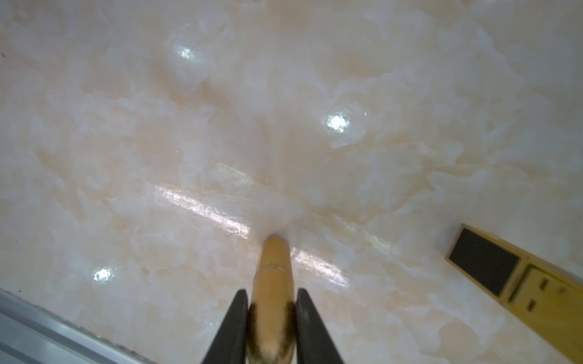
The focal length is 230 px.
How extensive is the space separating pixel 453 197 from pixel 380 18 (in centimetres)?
10.0

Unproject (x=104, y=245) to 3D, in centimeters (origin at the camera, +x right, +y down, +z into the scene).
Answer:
(-12.2, 3.9, 14.3)

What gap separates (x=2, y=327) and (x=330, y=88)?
271 millimetres

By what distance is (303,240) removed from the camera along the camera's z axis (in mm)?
144

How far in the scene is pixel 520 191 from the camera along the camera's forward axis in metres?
0.14

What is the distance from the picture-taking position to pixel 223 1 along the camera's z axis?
4.76 inches

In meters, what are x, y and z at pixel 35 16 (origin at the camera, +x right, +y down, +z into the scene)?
(-0.151, -0.090, 0.120)

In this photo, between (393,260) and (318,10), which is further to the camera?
(393,260)

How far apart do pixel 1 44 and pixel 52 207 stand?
9.7 centimetres

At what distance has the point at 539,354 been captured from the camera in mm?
157

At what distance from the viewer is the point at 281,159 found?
0.14 m

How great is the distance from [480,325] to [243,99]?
18.7cm

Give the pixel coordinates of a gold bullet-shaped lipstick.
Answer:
(273, 258)

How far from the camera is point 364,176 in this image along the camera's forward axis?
13.8 cm

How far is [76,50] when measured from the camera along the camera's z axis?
124mm

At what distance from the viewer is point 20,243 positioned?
0.470 feet

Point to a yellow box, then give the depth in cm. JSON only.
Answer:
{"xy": [537, 298], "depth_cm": 10.2}

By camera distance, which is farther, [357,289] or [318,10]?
[357,289]

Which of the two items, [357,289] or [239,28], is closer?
[239,28]
